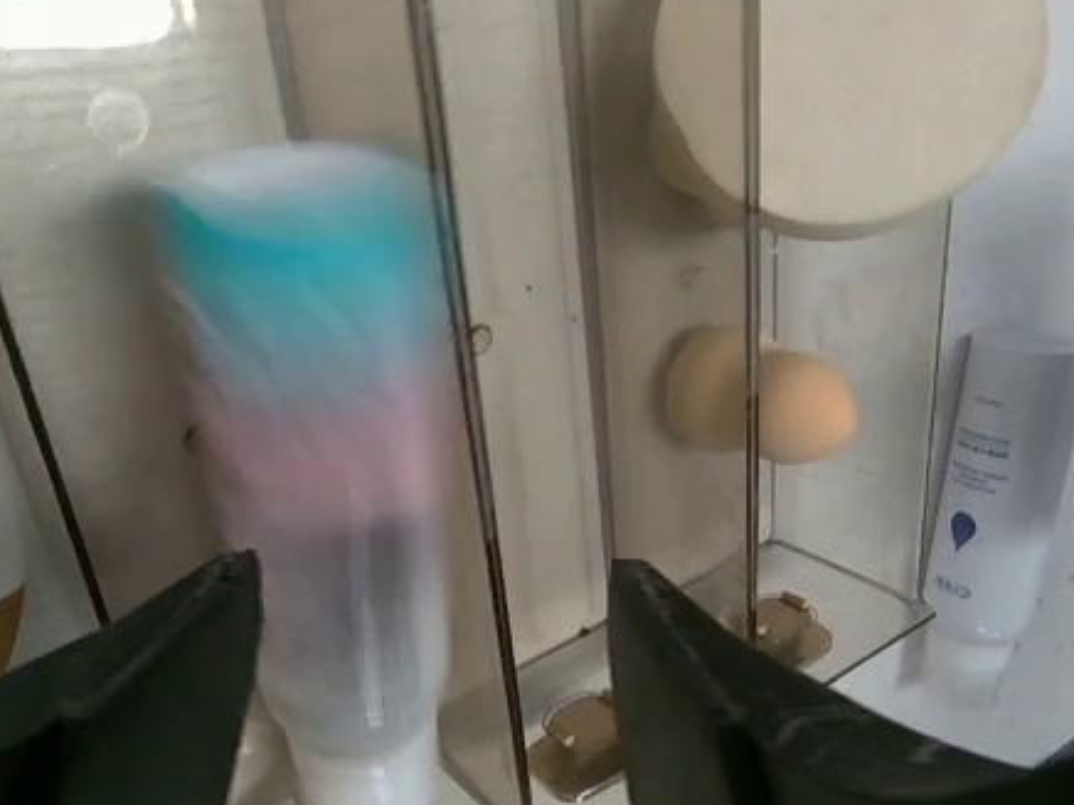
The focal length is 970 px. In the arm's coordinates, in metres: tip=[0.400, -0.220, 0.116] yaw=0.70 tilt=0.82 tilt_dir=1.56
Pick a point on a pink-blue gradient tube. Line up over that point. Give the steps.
Pink-blue gradient tube: at (311, 439)
Where the gripper would land: (290, 493)
Error right in the image ≈ 0.004 m
Error up in the image ≈ 0.011 m
Image right, in the arm's axes = (cos(yaw), sin(yaw)) = (cos(0.70), sin(0.70)) = (0.765, 0.644)
Image up, in the arm's axes = (-sin(yaw), cos(yaw)) = (-0.644, 0.765)
Move = error right * image right + error up * image up = 0.004 * (0.765, 0.644) + 0.011 * (-0.644, 0.765) = (-0.004, 0.011) m
Goal = tip + move = (0.400, -0.220) + (-0.004, 0.011) = (0.396, -0.209) m
Length of the move = sqrt((-0.004)^2 + 0.011^2) = 0.012 m
Already lined up (within 0.02 m)? 0.012 < 0.02, so yes
